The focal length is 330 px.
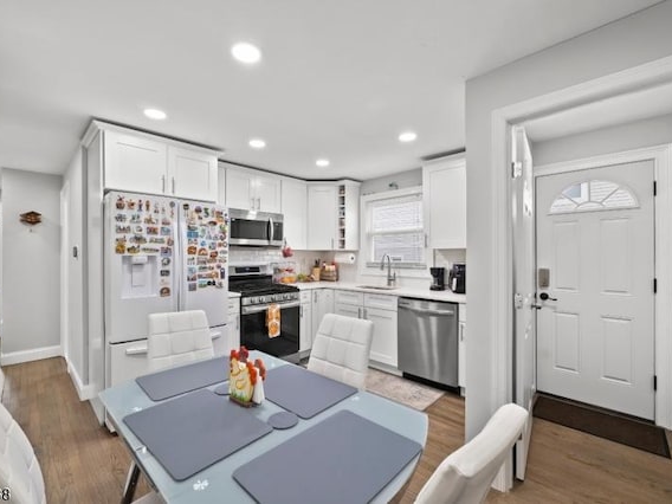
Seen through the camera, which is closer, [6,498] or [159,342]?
[6,498]

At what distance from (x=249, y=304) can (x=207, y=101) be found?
199 cm

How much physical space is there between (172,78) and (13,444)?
1.95 metres

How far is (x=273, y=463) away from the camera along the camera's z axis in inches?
39.5

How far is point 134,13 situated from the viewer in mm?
1468

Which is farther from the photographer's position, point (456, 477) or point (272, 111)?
point (272, 111)

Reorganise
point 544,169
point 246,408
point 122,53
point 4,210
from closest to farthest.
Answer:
1. point 246,408
2. point 122,53
3. point 544,169
4. point 4,210

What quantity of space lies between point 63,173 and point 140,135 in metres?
2.43

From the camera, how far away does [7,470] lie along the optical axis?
31.7 inches

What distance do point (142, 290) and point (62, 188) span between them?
9.50ft

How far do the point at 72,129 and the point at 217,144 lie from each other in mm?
1177

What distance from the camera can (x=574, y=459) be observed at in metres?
2.26

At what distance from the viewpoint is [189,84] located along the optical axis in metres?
2.08

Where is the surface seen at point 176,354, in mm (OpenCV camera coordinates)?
(-988, 634, 2014)

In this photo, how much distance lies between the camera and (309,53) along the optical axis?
1790 millimetres

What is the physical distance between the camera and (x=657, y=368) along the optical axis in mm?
2668

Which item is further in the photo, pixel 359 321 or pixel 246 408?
pixel 359 321

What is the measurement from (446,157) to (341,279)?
232 cm

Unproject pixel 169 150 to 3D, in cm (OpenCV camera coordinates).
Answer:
(-150, -91, 292)

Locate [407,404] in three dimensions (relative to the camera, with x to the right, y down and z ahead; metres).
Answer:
(0.65, 1.38, 3.03)

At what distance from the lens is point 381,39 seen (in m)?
1.69

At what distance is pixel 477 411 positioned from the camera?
2.02 metres

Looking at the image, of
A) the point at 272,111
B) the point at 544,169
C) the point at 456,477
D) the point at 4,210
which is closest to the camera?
the point at 456,477
